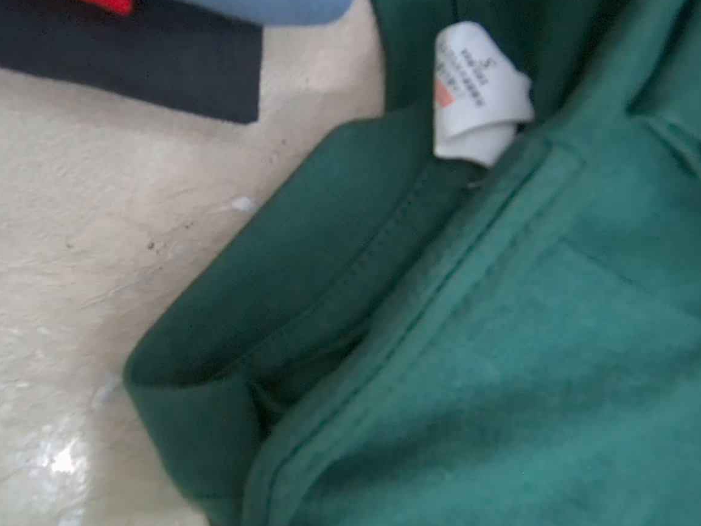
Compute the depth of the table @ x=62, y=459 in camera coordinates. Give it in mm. 83mm or so.
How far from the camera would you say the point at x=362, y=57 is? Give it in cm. The depth is 10.6cm.
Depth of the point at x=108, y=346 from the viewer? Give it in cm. 8.6cm or so.
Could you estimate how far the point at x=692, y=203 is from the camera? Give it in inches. Looks like 4.1in.
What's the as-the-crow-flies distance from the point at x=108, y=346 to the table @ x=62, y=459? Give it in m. Straight line: 0.028m.
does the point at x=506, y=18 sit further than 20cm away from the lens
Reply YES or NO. NO
